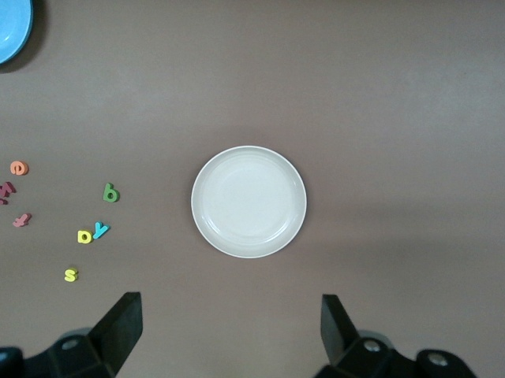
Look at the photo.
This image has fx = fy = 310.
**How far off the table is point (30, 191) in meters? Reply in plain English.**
Its height is 0.000 meters.

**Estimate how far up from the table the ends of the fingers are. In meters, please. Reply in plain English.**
The drop is 0.389 meters.

